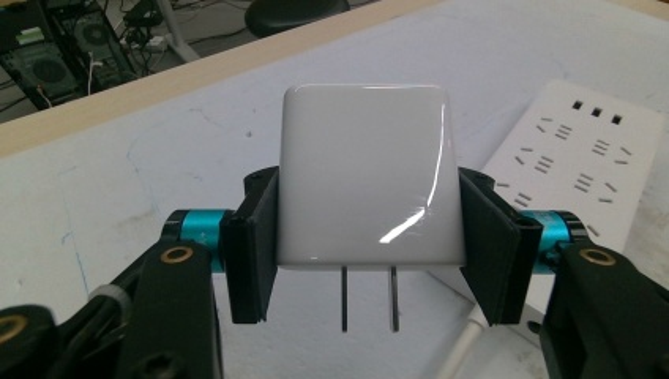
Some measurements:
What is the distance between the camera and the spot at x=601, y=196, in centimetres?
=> about 21.1 centimetres
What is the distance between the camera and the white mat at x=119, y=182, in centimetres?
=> about 26.2 centimetres
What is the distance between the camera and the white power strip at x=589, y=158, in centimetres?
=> about 23.2 centimetres
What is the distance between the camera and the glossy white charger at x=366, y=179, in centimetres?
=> about 9.3 centimetres
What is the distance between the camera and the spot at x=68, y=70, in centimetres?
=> about 116.8 centimetres
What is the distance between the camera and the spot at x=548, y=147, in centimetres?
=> about 24.0 centimetres
